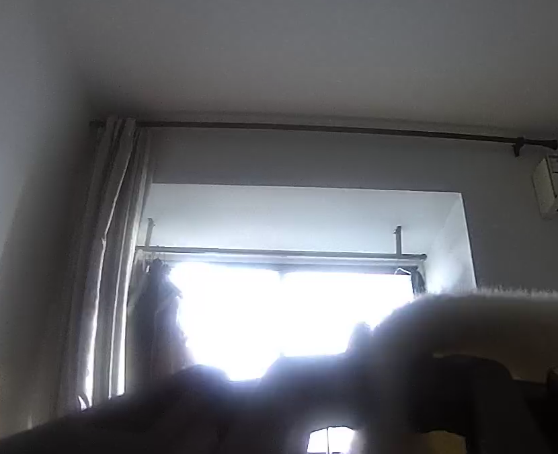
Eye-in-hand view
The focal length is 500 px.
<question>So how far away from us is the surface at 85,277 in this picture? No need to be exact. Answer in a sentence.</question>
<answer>The camera is 2.3 meters from the surface at 85,277.</answer>
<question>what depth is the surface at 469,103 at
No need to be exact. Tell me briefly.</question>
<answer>About 2.2 meters.</answer>
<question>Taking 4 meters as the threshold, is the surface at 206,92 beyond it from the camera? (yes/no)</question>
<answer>No.</answer>
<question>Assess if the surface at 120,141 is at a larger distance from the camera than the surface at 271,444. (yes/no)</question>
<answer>Yes.</answer>
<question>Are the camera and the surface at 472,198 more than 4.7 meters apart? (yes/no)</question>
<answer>No.</answer>
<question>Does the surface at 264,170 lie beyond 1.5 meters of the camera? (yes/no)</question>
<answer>Yes.</answer>
